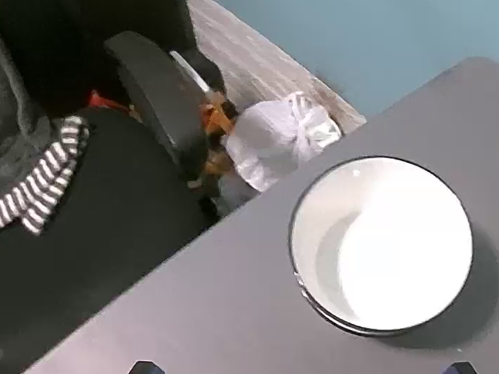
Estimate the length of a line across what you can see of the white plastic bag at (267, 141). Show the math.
True size ≈ 18.6 cm
Edges: (234, 165), (320, 105)
Size in the image = √((320 - 234)² + (165 - 105)²) = 105 px
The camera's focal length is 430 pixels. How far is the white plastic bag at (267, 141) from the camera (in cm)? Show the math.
Depth = focal length × true size / size in the image = 430 × 18.6 / 105 = 76.2 cm
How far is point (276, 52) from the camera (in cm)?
77.6
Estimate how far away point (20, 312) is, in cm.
51.9
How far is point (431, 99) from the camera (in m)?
0.372
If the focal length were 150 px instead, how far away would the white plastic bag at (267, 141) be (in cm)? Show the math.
Depth = focal length × true size / size in the image = 150 × 18.6 / 105 = 26.6 cm
